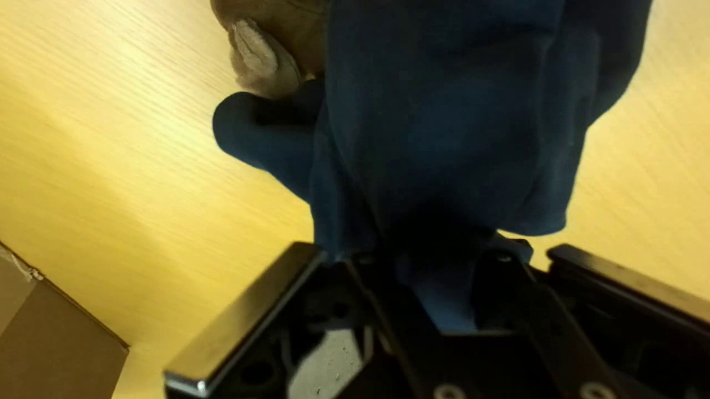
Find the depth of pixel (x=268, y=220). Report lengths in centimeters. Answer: The depth is 38.5cm.
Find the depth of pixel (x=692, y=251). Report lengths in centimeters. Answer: The depth is 41.6cm.
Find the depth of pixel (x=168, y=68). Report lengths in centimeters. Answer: The depth is 28.9cm.
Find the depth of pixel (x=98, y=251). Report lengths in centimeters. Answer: The depth is 41.2cm.
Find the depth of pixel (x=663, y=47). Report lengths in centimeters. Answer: The depth is 28.2cm.
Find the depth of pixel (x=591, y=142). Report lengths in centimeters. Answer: The depth is 33.1cm.
